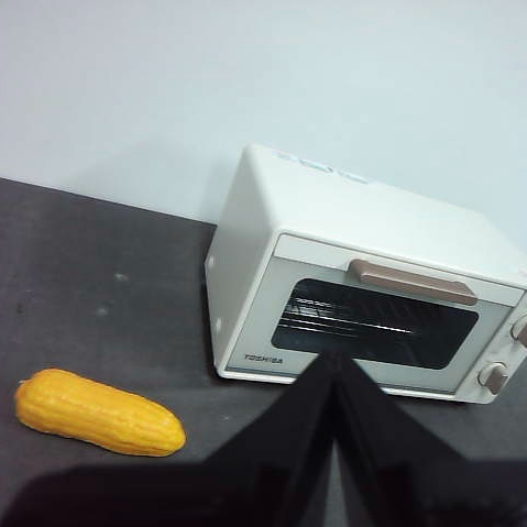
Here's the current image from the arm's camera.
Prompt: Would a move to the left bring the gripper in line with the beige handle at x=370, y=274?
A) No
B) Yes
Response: A) No

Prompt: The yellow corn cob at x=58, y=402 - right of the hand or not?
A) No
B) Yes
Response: A) No

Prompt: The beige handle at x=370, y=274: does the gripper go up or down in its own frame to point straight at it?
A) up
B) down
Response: B) down

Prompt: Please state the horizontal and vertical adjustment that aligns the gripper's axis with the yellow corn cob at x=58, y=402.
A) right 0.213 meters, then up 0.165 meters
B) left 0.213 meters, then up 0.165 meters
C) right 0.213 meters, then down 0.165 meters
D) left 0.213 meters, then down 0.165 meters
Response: D) left 0.213 meters, then down 0.165 meters

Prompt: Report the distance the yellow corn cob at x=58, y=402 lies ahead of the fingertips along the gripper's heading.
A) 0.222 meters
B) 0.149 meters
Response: A) 0.222 meters

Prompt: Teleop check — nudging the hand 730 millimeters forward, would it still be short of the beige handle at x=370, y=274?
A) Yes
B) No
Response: B) No

